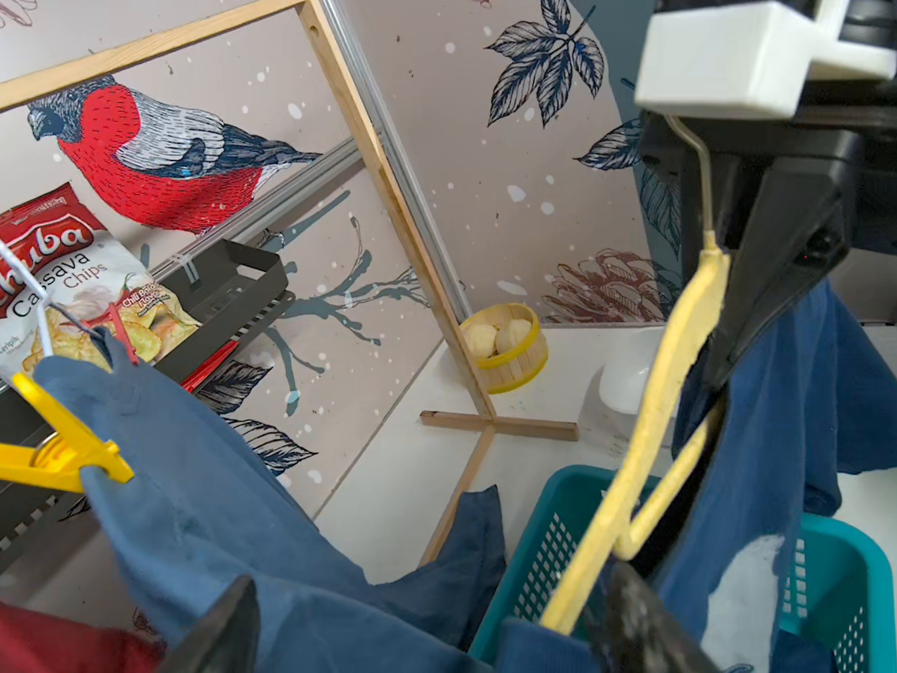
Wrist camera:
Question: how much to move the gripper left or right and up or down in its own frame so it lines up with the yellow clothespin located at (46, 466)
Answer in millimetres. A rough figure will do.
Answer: left: 127 millimetres; down: 28 millimetres

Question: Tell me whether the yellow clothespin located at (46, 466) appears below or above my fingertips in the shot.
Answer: above

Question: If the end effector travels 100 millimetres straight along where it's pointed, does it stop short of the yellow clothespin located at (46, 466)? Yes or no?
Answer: no

